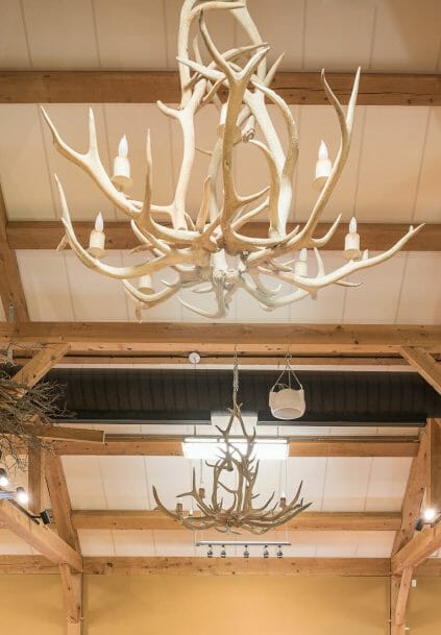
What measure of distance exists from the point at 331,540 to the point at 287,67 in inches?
301

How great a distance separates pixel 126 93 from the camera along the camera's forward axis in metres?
5.41

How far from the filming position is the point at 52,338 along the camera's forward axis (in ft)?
23.0

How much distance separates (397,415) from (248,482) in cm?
182

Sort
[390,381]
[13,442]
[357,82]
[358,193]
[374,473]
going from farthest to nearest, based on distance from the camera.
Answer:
[374,473] > [390,381] > [358,193] > [13,442] > [357,82]

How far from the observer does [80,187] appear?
20.6 feet

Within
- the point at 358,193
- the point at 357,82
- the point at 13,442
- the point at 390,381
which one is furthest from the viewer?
the point at 390,381

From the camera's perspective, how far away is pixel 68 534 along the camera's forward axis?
1055 cm

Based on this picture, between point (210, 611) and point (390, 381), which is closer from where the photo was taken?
point (390, 381)

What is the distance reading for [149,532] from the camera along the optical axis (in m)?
10.8

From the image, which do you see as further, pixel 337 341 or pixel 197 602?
pixel 197 602

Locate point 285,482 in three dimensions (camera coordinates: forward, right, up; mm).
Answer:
(9992, 892, -2274)

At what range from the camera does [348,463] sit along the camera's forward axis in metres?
9.86

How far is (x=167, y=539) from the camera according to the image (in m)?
10.9

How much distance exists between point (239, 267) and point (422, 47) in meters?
3.09

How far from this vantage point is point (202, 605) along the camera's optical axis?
1094cm

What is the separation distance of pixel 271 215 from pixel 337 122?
3.13 metres

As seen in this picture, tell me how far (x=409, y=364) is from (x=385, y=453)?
2.15 metres

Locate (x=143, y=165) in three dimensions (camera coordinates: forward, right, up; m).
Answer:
(5.96, -0.63, 1.25)

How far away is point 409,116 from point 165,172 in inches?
79.0

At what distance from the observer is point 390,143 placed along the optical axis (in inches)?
229

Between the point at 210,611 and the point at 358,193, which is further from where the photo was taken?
the point at 210,611

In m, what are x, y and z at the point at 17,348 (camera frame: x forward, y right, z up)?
(7.69, -2.16, -0.33)
